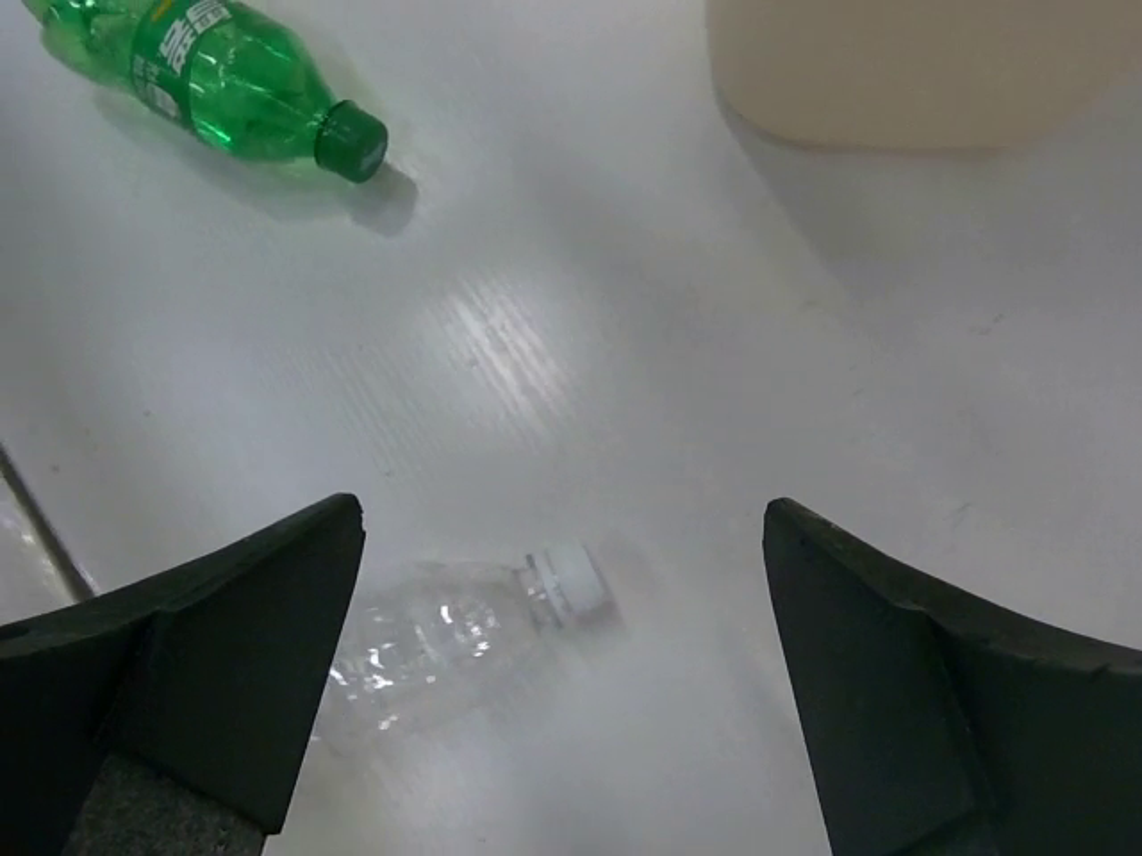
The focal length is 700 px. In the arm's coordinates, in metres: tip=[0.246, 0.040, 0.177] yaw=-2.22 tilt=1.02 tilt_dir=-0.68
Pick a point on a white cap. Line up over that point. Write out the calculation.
White cap: pixel (577, 592)
Spot straight below the gripper: (556, 520)
Offset right in the image ≈ 0.009 m
Offset up in the image ≈ -0.031 m
Image right, in the arm's axes = (cos(yaw), sin(yaw)) = (cos(-2.22), sin(-2.22)) = (-0.605, -0.797)
Image up, in the arm's axes = (-sin(yaw), cos(yaw)) = (0.797, -0.605)
Move = offset right × image right + offset up × image up = 0.009 × (-0.605, -0.797) + (-0.031) × (0.797, -0.605) = (-0.030, 0.012) m
New position = tip + move = (0.246, 0.040) + (-0.030, 0.012) = (0.216, 0.052) m
Length of the move = √((-0.030)² + 0.012²) = 0.032 m
Already lined up (within 0.02 m)? 0.032 ≥ 0.02, so no
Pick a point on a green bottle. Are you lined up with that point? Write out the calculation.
Green bottle: pixel (216, 66)
Spot straight below the gripper: (556, 520)
Offset right in the image ≈ -0.143 m
Offset up in the image ≈ 0.183 m
Image right, in the arm's axes = (cos(yaw), sin(yaw)) = (cos(-2.22), sin(-2.22)) = (-0.605, -0.797)
Image up, in the arm's axes = (-sin(yaw), cos(yaw)) = (0.797, -0.605)
Move = offset right × image right + offset up × image up = -0.143 × (-0.605, -0.797) + 0.183 × (0.797, -0.605) = (0.232, 0.003) m
New position = tip + move = (0.246, 0.040) + (0.232, 0.003) = (0.478, 0.043) m
Length of the move = √(0.232² + 0.003²) = 0.232 m
Lined up (within 0.02 m)? 0.232 ≥ 0.02, so no
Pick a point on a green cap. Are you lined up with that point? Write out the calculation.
Green cap: pixel (350, 147)
Spot straight below the gripper: (556, 520)
Offset right in the image ≈ -0.091 m
Offset up in the image ≈ 0.158 m
Image right, in the arm's axes = (cos(yaw), sin(yaw)) = (cos(-2.22), sin(-2.22)) = (-0.605, -0.797)
Image up, in the arm's axes = (-sin(yaw), cos(yaw)) = (0.797, -0.605)
Move = offset right × image right + offset up × image up = -0.091 × (-0.605, -0.797) + 0.158 × (0.797, -0.605) = (0.181, -0.023) m
New position = tip + move = (0.246, 0.040) + (0.181, -0.023) = (0.427, 0.017) m
Length of the move = √(0.181² + (-0.023)²) = 0.182 m
Lined up (within 0.02 m)? 0.182 ≥ 0.02, so no
